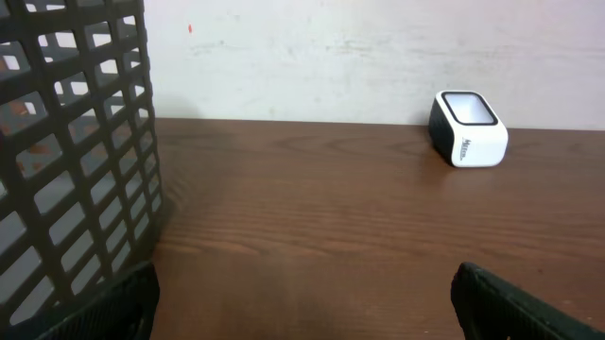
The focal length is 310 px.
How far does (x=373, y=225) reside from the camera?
363mm

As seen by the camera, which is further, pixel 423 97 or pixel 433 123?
pixel 423 97

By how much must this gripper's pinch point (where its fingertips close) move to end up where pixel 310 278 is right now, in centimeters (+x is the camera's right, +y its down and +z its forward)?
(0.7, 7.0, 20.1)

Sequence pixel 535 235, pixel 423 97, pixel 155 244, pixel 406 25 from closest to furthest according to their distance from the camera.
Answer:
pixel 155 244
pixel 535 235
pixel 406 25
pixel 423 97

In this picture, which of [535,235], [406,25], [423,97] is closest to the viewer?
[535,235]

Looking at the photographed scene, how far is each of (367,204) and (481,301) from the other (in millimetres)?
319

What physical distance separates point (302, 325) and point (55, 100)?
23.2 centimetres

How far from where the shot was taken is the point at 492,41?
542 mm

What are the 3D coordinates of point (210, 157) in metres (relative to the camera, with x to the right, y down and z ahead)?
(-0.149, -0.021, 0.486)

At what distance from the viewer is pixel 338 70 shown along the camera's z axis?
57.2 cm

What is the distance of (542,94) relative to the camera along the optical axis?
592 mm

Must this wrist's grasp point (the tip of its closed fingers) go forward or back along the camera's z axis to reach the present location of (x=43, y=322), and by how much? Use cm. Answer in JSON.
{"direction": "back", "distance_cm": 3.6}

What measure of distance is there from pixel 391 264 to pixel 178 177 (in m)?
0.31

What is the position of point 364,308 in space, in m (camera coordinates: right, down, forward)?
(0.053, 0.122, 0.270)

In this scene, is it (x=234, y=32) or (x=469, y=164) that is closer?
(x=469, y=164)

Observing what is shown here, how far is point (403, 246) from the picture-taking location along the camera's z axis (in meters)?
0.34

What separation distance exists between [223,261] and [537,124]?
669 millimetres

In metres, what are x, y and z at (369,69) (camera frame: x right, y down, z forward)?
(0.120, -0.189, 0.571)

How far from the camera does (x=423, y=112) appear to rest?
2.014 feet

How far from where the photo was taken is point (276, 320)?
25.8 cm

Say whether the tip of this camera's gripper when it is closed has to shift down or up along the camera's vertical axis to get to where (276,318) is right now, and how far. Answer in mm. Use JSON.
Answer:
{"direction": "down", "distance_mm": 92}

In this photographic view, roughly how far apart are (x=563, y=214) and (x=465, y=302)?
416 mm

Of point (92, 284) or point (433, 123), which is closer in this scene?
point (92, 284)

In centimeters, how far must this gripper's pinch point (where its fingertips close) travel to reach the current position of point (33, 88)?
15.6

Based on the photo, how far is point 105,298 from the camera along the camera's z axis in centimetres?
7.2

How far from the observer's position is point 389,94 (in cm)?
59.6

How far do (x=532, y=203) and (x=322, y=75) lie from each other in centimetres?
39.1
